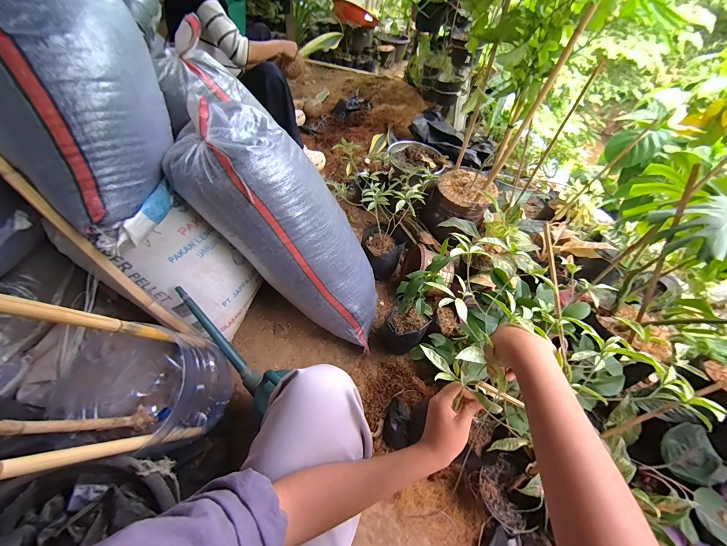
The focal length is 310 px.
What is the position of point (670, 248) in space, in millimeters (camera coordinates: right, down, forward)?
(590, -47, 593)

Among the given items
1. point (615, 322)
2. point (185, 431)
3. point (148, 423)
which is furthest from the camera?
point (615, 322)

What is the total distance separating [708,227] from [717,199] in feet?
0.494

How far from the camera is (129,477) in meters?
0.498

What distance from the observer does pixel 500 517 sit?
2.163 ft

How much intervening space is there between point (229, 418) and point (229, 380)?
0.320 ft

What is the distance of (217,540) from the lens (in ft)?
0.871

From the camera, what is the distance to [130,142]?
1.976 ft

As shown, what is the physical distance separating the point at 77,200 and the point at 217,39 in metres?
0.955

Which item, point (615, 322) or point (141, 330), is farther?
point (615, 322)

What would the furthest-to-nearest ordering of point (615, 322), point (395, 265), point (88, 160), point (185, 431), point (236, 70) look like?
point (236, 70) → point (395, 265) → point (615, 322) → point (185, 431) → point (88, 160)

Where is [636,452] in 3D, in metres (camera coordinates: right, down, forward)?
(0.644, 0.422, 0.728)

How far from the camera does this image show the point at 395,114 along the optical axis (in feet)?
5.974

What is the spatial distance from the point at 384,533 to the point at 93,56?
1093 mm

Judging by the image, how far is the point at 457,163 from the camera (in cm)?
130.1

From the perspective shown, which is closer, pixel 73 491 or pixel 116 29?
pixel 73 491

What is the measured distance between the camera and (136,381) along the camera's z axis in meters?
0.755

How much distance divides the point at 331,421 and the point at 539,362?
0.906 ft

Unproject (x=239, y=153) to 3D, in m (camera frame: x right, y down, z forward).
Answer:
(-0.249, -0.241, 0.620)

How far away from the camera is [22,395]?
0.680 meters

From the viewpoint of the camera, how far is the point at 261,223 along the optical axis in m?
0.679

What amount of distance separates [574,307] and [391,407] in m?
0.494

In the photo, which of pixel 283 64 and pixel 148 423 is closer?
pixel 148 423
